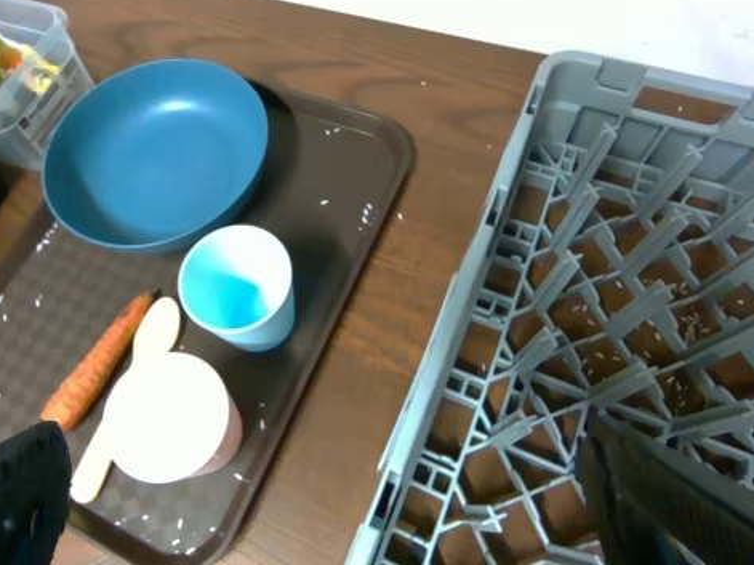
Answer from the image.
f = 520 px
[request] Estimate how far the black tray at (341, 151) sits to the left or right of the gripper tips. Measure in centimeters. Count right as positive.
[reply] 2.3
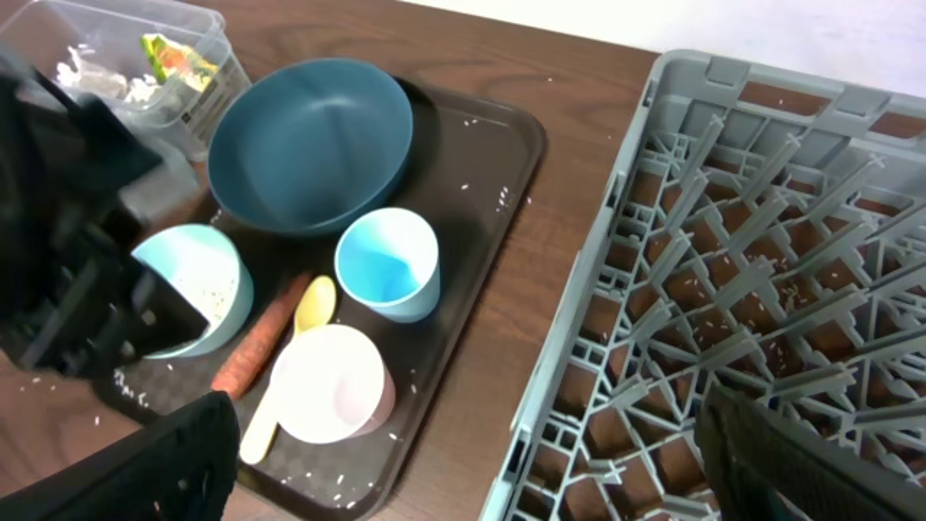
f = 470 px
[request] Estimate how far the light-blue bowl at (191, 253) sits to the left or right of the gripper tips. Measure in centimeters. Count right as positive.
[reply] -25.0
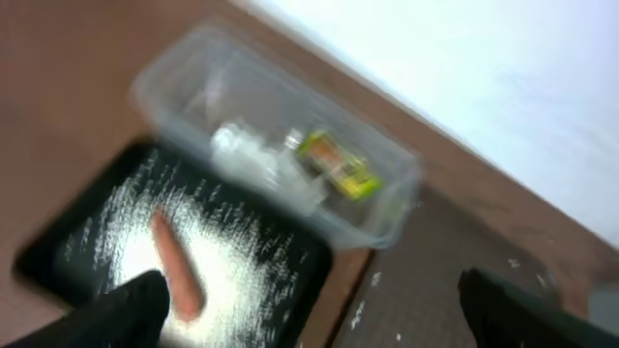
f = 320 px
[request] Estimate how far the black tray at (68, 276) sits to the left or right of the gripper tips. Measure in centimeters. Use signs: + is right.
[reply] -24.6
